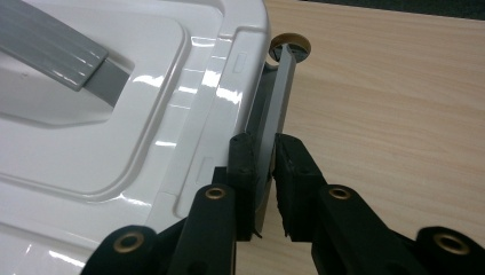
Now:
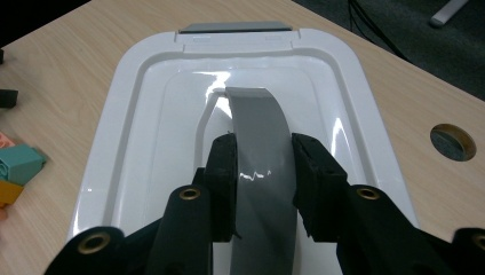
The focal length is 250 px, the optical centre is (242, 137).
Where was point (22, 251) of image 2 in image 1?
out of view
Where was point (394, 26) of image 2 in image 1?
out of view
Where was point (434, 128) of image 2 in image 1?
[273, 44]
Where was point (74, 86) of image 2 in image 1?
out of view
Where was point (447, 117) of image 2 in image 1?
[281, 28]
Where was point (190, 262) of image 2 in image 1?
on the gripper
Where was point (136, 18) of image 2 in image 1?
out of view
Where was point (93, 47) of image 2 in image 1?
out of view
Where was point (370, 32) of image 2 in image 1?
out of view
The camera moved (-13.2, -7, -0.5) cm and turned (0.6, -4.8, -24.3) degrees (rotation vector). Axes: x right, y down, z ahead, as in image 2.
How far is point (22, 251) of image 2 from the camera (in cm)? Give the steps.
Same point in image 1: out of view, so can't triangulate
Depth by eye ~ 23.7 cm
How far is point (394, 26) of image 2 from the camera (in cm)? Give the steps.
Same point in image 1: out of view, so can't triangulate
Depth by eye ~ 131.4 cm
